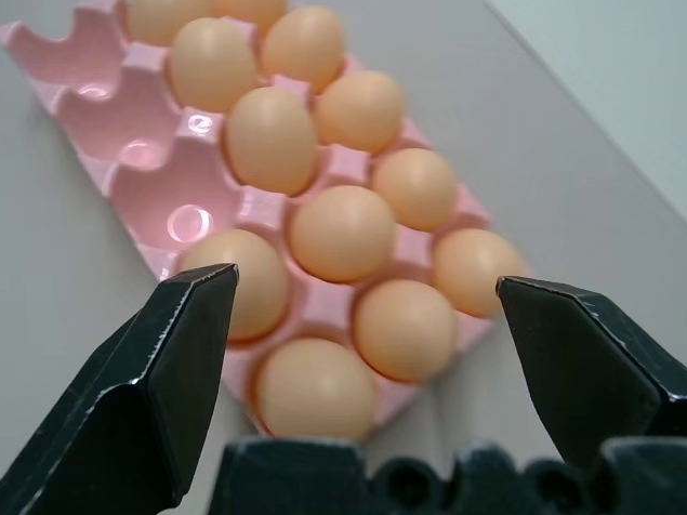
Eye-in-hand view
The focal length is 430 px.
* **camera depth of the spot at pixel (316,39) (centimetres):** 20.5
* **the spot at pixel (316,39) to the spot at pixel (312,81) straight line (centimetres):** 2.0
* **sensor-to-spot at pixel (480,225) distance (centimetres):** 20.6
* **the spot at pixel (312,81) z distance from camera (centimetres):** 20.9
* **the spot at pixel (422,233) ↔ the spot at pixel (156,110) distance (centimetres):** 13.4
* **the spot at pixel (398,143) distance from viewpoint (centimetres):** 20.6
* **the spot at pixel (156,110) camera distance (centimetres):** 19.4
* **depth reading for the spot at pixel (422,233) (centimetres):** 18.8
